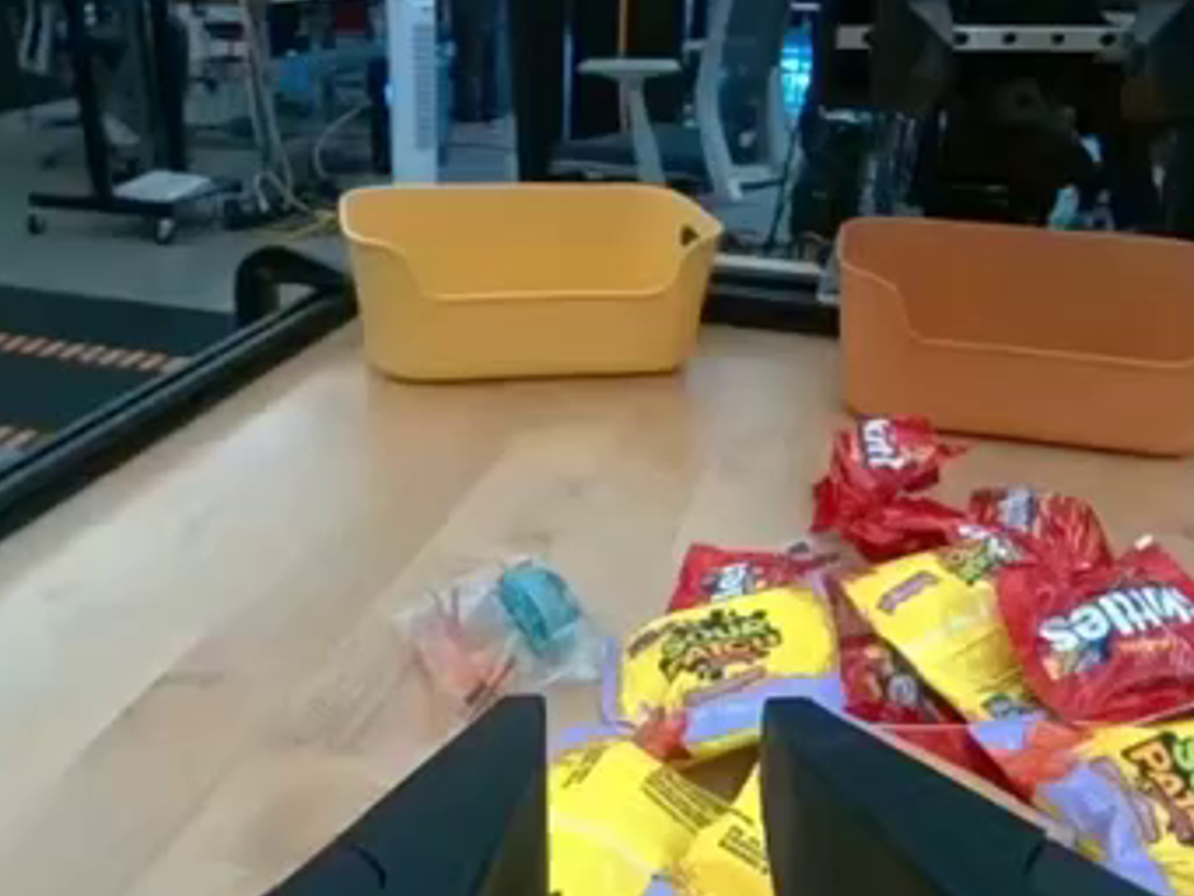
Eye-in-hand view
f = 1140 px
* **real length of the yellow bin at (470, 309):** 187mm
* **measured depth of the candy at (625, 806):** 299mm
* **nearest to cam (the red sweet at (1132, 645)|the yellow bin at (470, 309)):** the red sweet
